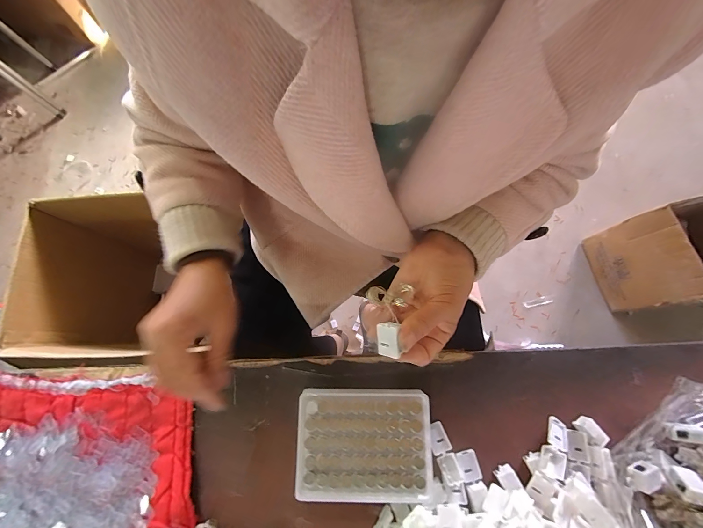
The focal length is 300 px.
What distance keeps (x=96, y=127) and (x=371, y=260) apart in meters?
1.523

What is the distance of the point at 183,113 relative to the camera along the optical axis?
0.663ft

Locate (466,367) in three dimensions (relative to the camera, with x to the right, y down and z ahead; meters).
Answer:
(0.130, 0.116, 0.336)

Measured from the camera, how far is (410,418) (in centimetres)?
29.9

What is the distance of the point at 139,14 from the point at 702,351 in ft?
1.909

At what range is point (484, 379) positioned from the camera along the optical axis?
0.335 meters

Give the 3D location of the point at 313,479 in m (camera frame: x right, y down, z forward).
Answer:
(-0.036, 0.204, 0.282)

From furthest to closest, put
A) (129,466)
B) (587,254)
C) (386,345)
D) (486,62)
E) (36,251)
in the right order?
1. (587,254)
2. (36,251)
3. (129,466)
4. (386,345)
5. (486,62)

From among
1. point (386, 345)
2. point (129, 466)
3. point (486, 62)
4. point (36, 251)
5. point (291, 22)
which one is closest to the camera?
point (291, 22)

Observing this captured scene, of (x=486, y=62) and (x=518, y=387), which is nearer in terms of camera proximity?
(x=486, y=62)

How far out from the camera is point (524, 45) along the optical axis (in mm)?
163

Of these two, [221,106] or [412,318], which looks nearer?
[221,106]

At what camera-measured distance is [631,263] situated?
901 millimetres

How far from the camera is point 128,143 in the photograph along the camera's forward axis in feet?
4.098

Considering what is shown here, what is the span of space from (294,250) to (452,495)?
1.096ft

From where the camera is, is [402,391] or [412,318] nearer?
[412,318]

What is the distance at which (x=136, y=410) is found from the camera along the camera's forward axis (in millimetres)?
326

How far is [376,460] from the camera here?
29.1 centimetres

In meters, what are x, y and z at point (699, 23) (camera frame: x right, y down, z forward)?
(0.203, -0.140, 0.174)

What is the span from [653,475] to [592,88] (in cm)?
34.3

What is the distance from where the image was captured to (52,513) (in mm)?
295

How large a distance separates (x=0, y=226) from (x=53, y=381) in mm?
1357

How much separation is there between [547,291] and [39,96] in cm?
221.7
